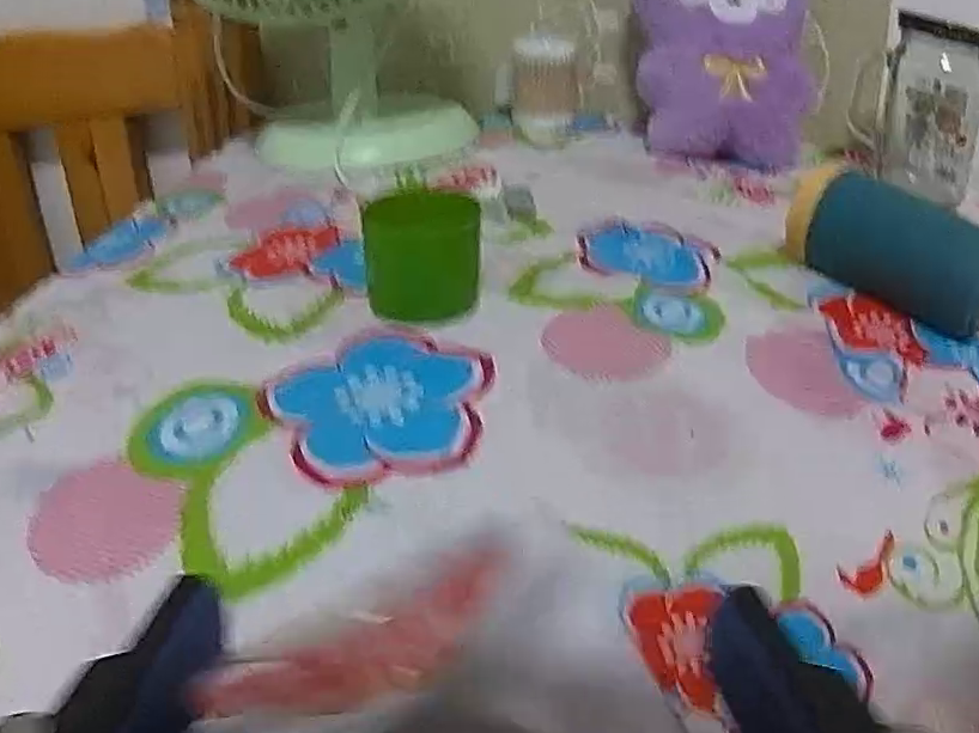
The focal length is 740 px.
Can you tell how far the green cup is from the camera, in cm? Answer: 28.6 cm
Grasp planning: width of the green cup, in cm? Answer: 4.7 cm
